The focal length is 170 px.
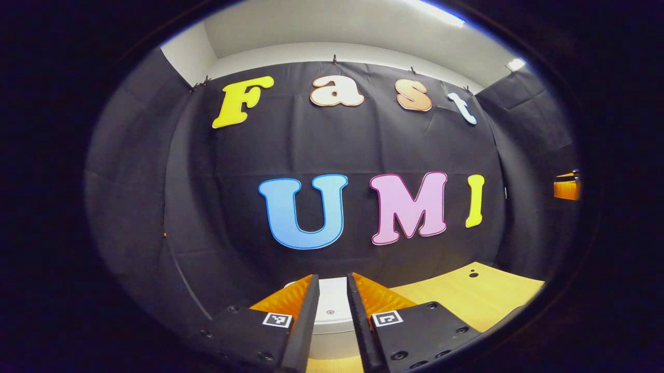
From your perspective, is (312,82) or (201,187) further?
(312,82)

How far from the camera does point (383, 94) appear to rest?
2.113 feet

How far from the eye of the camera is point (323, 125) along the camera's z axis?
0.619 metres

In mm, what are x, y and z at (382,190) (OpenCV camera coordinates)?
(193, -1, 615)

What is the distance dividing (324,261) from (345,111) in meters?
0.714

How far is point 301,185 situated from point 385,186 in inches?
12.45

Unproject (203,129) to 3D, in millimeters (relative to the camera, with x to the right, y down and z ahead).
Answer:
(-607, -329, 553)

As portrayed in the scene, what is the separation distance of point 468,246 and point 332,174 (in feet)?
2.820

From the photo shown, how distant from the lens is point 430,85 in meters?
0.658

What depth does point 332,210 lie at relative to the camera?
2.000 feet

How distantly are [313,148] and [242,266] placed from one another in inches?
25.67

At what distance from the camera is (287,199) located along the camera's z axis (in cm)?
59.2

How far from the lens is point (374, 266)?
2.067 ft

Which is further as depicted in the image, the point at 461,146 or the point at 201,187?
the point at 461,146

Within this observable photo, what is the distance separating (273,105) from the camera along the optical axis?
0.600 metres

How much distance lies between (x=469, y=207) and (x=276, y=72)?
1270mm

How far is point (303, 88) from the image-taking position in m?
0.619

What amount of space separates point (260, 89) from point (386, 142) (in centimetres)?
65.2

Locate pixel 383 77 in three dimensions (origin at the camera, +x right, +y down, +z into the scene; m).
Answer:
(0.269, -0.677, 0.653)

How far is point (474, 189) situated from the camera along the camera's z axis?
2.039 ft
